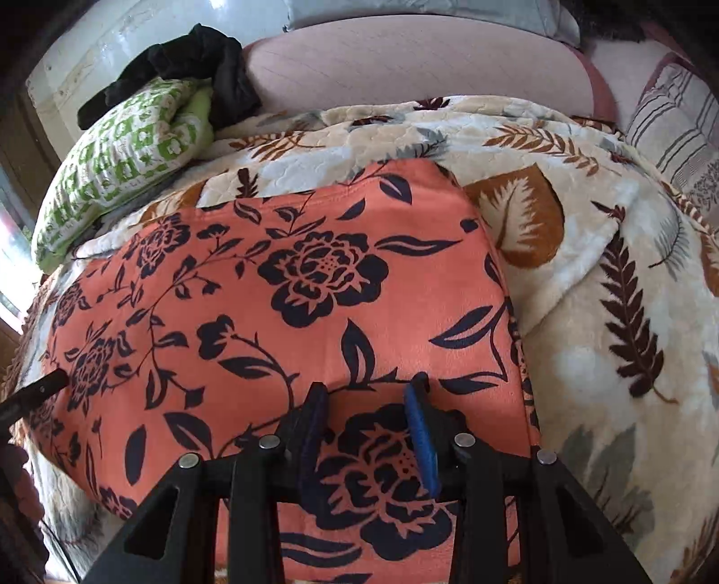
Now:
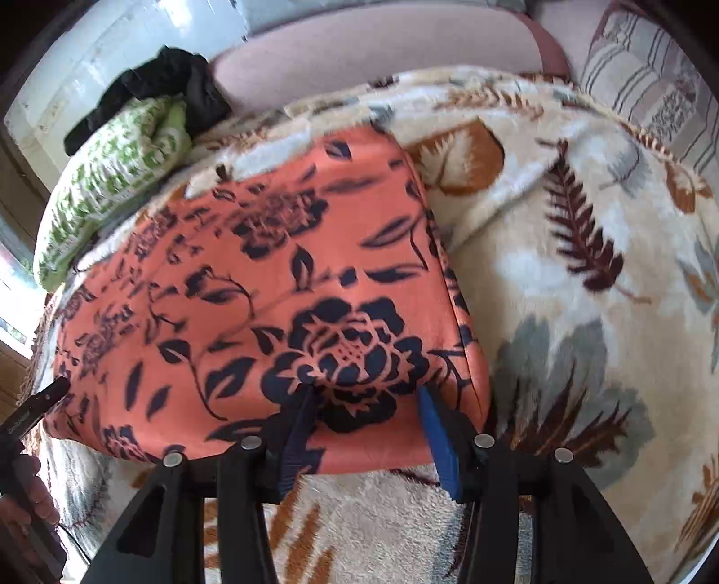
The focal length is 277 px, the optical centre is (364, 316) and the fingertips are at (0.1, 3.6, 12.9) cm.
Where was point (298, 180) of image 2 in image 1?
[342, 216]
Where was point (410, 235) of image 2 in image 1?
[491, 333]
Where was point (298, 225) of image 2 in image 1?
[347, 287]
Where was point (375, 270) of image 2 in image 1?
[450, 377]
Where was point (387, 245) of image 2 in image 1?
[463, 345]
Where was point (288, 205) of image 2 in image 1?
[332, 253]
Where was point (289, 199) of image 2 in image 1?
[333, 243]
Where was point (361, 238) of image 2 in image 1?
[432, 328]
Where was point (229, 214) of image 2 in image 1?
[254, 244]
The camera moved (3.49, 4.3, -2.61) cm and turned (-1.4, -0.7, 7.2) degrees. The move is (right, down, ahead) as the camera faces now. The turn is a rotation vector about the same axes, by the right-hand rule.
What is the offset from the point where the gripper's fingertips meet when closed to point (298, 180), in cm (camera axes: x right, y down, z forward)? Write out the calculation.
Same point in image 1: (342, 216)
Lens distortion: too large to triangulate
Depth ≈ 21.0 cm
Right of the camera ≈ -5.7 cm
Down from the camera ≈ -11.6 cm
From the fingertips = (right, down, depth) − fingertips = (-5.7, -11.6, 21.0) − (0.1, 3.6, 12.9) = (-5.8, -15.2, 8.1) cm
Is that point where the fingertips would close? no
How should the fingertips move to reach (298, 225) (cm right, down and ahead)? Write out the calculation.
Same point in image 1: (347, 287)
Lens distortion: too large to triangulate
Depth ≈ 17.4 cm
Right of the camera ≈ -4.5 cm
Down from the camera ≈ -6.1 cm
From the fingertips = (right, down, depth) − fingertips = (-4.5, -6.1, 17.4) − (0.1, 3.6, 12.9) = (-4.6, -9.7, 4.5) cm
Is that point where the fingertips would close? no
